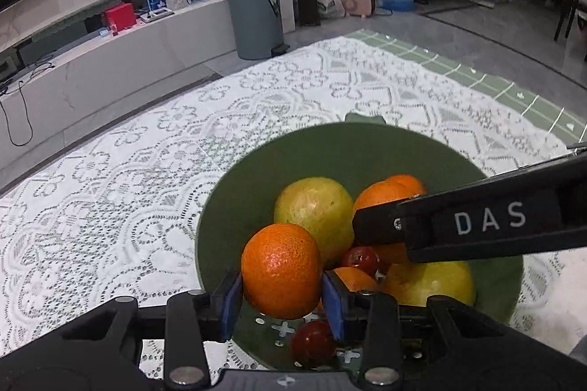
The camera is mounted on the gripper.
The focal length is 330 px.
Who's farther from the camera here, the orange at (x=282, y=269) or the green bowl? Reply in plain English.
the green bowl
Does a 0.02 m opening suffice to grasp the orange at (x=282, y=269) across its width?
no
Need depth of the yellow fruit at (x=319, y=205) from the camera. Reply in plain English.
Approximately 0.228 m.
